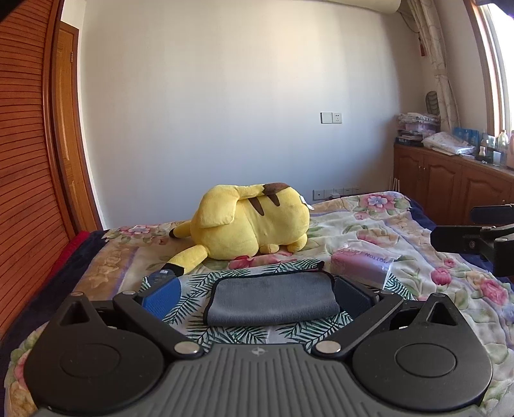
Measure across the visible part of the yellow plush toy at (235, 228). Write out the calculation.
Physical span ~ 22.5 cm
Edges: (227, 185), (241, 255)
Span in the image = sqrt((241 - 227)**2 + (255 - 185)**2) = 71 px
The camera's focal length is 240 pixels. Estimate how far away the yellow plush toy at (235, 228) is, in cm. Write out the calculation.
Distance from the camera = focal length * physical span / span in the image = 240 * 22.5 / 71 = 76.1 cm
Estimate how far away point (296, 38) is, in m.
1.37
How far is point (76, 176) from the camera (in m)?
1.38
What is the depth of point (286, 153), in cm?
171.6
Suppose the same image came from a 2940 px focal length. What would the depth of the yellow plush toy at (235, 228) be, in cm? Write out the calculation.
Distance from the camera = focal length * physical span / span in the image = 2940 * 22.5 / 71 = 931.7 cm
